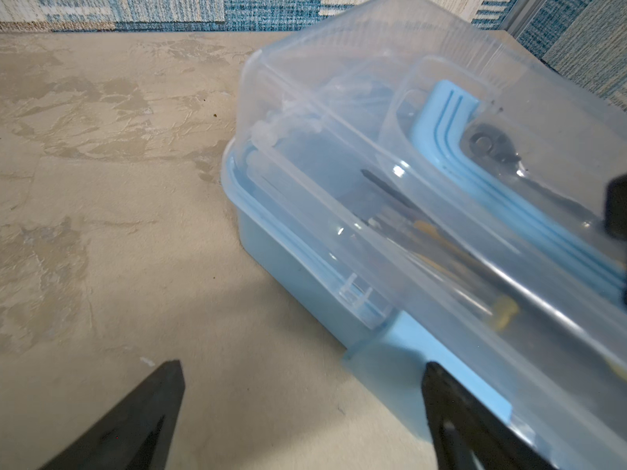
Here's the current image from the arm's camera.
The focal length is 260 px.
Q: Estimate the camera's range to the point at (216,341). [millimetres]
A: 164 mm
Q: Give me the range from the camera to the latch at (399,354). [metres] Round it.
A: 0.11 m
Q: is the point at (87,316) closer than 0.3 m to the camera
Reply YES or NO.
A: YES
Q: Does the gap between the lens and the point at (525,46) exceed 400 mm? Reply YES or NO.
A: YES
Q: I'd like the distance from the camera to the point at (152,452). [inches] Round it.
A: 3 in
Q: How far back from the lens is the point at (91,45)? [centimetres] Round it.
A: 26 cm
